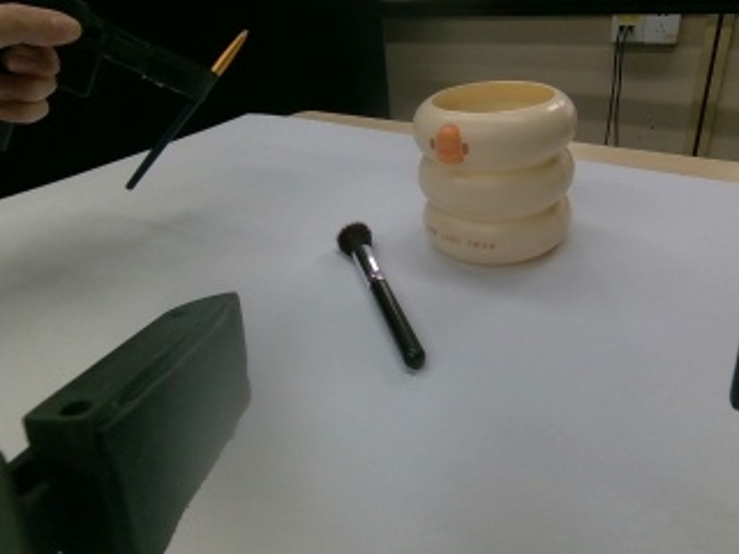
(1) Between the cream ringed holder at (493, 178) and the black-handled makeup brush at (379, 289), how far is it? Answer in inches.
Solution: 3.7 in
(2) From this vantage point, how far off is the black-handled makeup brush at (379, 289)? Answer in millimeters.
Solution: 301 mm
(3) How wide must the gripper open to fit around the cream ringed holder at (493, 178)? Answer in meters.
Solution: 0.097 m
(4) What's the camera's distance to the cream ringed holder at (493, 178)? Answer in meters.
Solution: 0.294 m
